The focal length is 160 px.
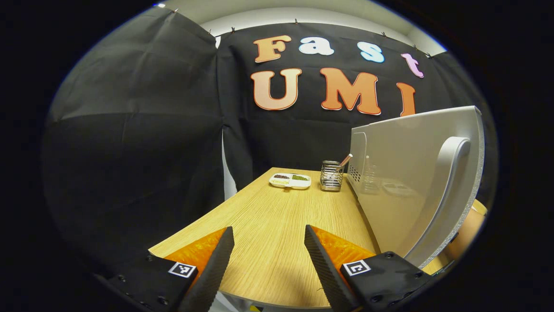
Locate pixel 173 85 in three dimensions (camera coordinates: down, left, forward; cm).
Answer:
(-40.5, 49.4, 54.9)

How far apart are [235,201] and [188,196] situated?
18.44 inches

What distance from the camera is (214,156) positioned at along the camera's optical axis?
34.71 inches

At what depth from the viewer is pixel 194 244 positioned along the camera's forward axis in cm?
9.1

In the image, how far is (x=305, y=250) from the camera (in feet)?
0.664

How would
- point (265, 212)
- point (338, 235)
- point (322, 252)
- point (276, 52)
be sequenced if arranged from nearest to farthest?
point (322, 252) < point (338, 235) < point (265, 212) < point (276, 52)

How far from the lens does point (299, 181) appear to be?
58.9 cm

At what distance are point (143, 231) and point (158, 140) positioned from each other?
462mm

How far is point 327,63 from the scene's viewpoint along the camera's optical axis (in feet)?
2.447

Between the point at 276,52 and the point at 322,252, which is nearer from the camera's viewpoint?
the point at 322,252

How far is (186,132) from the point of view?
2.134 feet

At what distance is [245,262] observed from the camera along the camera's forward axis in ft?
0.547

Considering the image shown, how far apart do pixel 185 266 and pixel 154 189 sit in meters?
0.645

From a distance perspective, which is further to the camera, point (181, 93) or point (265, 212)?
point (181, 93)

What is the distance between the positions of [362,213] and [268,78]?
922 mm

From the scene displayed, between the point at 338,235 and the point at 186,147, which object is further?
the point at 186,147

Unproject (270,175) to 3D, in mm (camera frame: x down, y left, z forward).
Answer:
(106, 31, 738)

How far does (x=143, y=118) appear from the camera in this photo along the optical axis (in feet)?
1.359

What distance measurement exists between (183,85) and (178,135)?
31.8cm

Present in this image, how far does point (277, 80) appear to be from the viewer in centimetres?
83.4

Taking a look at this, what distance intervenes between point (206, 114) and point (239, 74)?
40.7 centimetres

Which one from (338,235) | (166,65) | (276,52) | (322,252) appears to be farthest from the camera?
(276,52)

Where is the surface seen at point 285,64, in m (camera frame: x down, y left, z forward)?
(-0.651, -0.065, 0.801)
